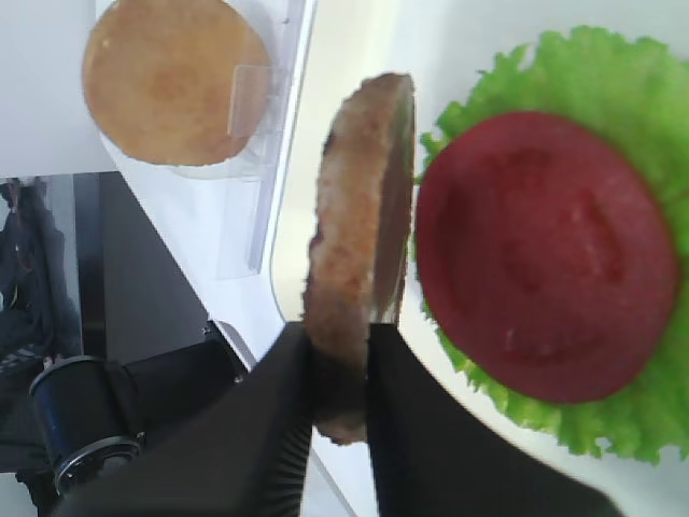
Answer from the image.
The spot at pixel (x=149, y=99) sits 11 in from the camera.
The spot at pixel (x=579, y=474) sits 7 in from the camera.
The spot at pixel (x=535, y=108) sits 6 in from the camera.
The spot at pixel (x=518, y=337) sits 6 in from the camera.
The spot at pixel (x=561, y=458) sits 7 in from the camera.
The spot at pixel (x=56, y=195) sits 36 in from the camera.
